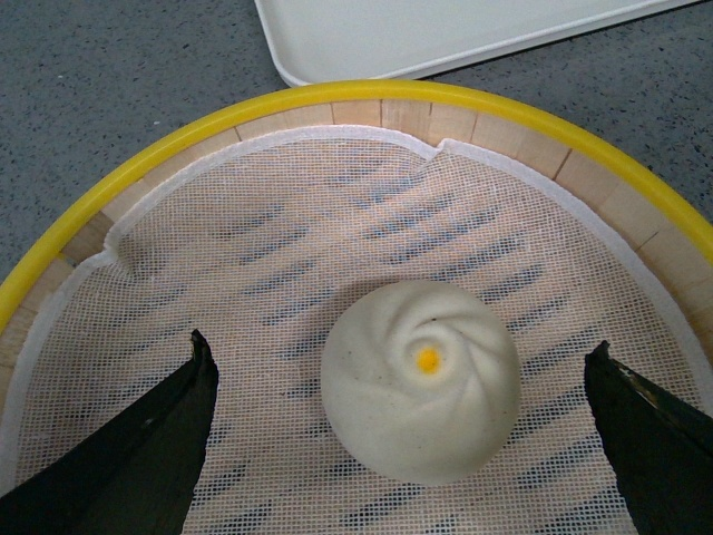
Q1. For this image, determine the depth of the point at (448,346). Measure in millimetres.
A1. About 111 mm.

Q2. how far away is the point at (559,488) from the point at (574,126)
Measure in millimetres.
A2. I'd say 112 mm.

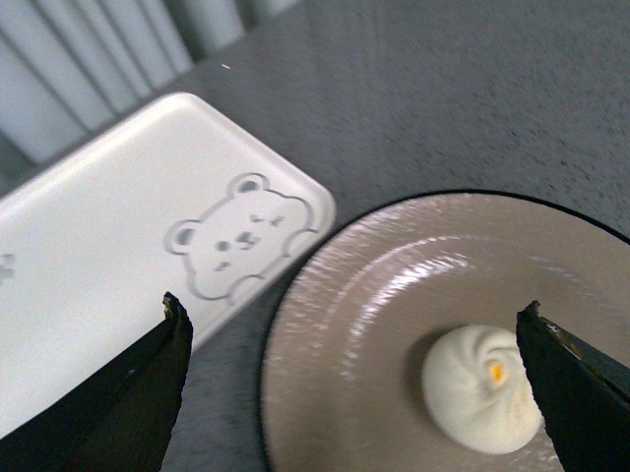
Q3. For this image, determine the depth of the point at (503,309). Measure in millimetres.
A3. About 229 mm.

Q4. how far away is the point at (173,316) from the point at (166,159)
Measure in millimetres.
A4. I'd say 341 mm.

